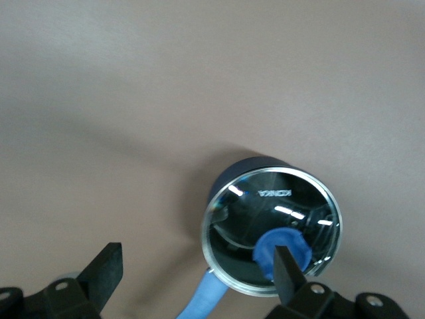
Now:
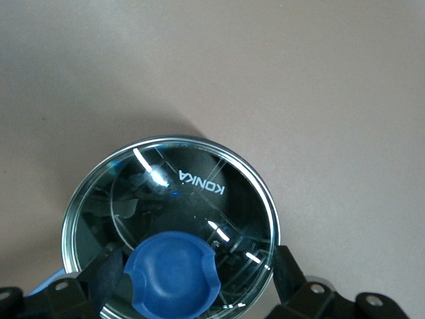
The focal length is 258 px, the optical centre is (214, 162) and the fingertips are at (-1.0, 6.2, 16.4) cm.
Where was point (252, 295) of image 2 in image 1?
[332, 249]
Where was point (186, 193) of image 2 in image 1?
[268, 203]
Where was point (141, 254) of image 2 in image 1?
[260, 247]
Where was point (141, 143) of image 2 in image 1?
[229, 184]
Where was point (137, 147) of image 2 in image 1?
[229, 185]
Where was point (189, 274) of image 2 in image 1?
[290, 250]
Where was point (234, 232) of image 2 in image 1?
[305, 211]
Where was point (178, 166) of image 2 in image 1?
[257, 188]
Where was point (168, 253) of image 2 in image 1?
[273, 242]
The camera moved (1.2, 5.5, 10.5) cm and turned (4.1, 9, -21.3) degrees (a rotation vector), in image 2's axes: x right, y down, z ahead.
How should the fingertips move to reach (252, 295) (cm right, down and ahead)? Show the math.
Match in image 1: (332, 249)
Lens distortion: small
Corrected for the turn = (332, 249) rotated by (-4.1, -9, 21.3) degrees = (248, 295)
Shift in x = 248 - 252 = -4 px, too small to triangulate
Depth ≈ 22.4 cm
Right of the camera = (x - centre x) * depth / focal length = (252 - 214) * 22.4 / 258 = 3.3 cm
Down from the camera = (y - centre y) * depth / focal length = (295 - 162) * 22.4 / 258 = 11.5 cm
Offset = (right, down, depth) - fingertips = (3.3, 11.5, 22.4) - (-1.0, 6.2, 16.4) = (4.3, 5.3, 6.0) cm
Would closing now pinch that exact spot? no
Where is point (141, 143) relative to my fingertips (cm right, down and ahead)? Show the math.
Match in image 1: (229, 184)
Lens distortion: small
Corrected for the turn = (229, 184) rotated by (-4.1, -9, 21.3) degrees = (177, 199)
Shift in y = 199 - 143 = 56 px
Pixels from centre = 199 - 162 = 37 px
Depth = (focal length * move down - pixels from centre * move ahead) / shift = (258 * 5.5 - 37 * 10.5) / 56 = (1419 - 388.5) / 56 = 1030.5 / 56 = 18.4 cm
Right of the camera = (x - centre x) * depth / focal length = (141 - 214) * 18.4 / 258 = -5.2 cm
Down from the camera = (y - centre y) * depth / focal length = (143 - 162) * 18.4 / 258 = -1.4 cm
Offset = (right, down, depth) - fingertips = (-5.2, -1.4, 18.4) - (-1.0, 6.2, 16.4) = (-4.2, -7.6, 2.0) cm
Would closing now pinch that exact spot? no
